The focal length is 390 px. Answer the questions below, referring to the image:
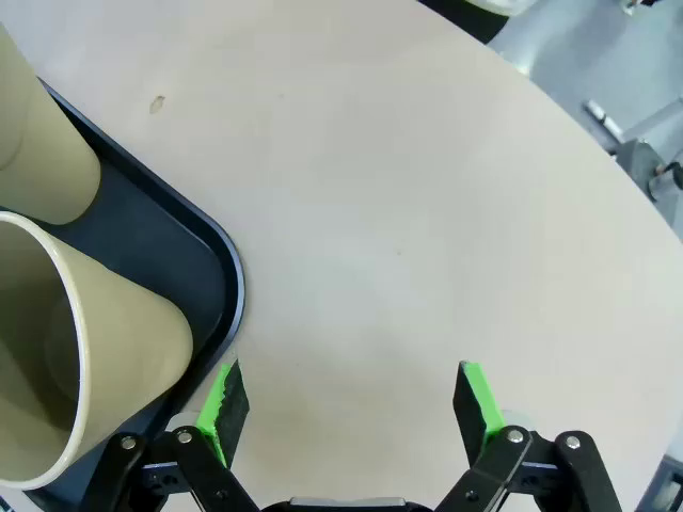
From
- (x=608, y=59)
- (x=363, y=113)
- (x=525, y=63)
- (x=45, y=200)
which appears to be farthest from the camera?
(x=608, y=59)

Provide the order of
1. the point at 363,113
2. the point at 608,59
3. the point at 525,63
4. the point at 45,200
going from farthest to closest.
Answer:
the point at 608,59
the point at 525,63
the point at 363,113
the point at 45,200

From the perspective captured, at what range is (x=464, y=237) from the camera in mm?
273

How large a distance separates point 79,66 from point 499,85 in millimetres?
379

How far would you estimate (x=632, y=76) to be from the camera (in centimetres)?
156.2

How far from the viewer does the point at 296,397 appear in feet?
0.79

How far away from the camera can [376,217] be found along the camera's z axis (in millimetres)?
266

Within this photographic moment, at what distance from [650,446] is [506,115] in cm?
35.9

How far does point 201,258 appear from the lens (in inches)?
9.48

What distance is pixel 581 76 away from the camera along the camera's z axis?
4.822 feet

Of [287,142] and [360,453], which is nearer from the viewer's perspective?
[360,453]

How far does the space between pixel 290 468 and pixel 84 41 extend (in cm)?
40.2

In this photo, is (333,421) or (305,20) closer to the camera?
(333,421)

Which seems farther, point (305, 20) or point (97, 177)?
point (305, 20)

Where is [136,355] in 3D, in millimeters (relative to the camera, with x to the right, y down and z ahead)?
(-75, 32, 124)

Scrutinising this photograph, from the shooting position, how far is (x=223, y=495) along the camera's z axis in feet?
0.23

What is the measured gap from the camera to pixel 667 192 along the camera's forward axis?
86.5cm

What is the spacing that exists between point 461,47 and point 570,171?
5.90 inches

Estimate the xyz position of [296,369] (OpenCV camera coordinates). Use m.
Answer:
(-0.030, 0.066, 0.243)

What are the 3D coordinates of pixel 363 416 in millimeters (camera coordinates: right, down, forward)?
(14, 99, 244)

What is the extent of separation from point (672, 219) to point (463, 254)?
45.19 inches

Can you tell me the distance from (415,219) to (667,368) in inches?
12.40

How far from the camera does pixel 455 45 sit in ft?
0.99
